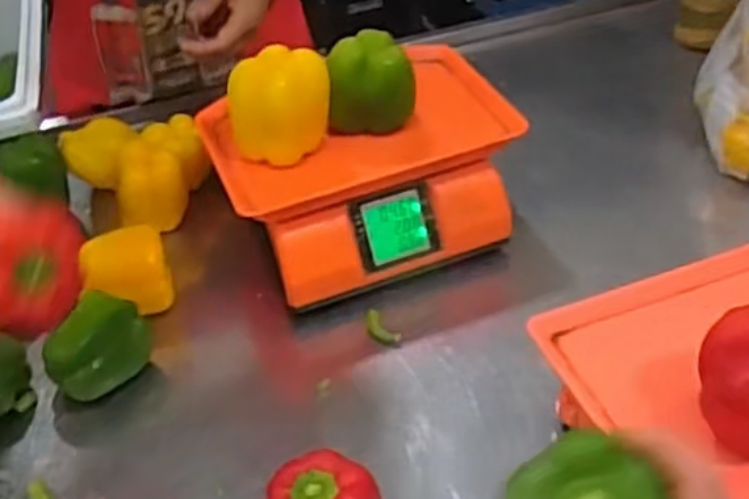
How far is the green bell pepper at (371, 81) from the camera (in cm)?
80.1
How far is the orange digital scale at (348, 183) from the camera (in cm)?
84.1
